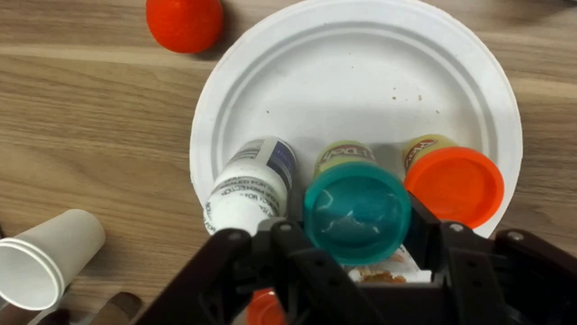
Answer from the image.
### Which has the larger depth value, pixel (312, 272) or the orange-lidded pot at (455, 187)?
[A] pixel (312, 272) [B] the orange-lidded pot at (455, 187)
B

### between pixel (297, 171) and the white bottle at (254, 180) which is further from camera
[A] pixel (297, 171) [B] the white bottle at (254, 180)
A

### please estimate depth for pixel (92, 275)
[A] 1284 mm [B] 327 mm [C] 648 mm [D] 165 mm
B

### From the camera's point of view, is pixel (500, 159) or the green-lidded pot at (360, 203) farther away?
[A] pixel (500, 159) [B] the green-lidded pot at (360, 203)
A

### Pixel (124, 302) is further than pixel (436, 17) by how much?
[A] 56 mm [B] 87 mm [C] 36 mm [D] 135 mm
D

